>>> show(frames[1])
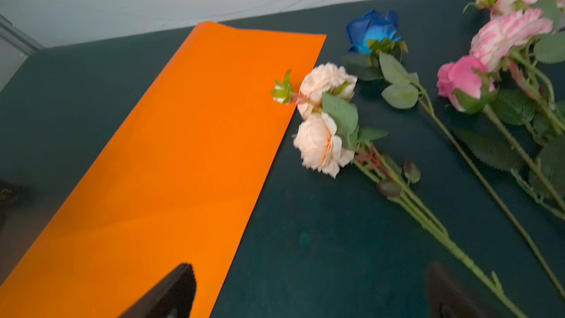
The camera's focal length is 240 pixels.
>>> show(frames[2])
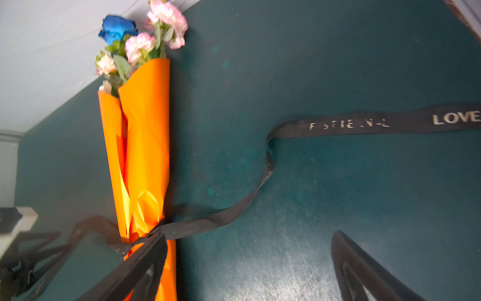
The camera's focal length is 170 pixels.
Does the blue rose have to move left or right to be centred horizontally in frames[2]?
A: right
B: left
A
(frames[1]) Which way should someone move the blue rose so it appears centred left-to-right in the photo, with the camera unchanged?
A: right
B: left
B
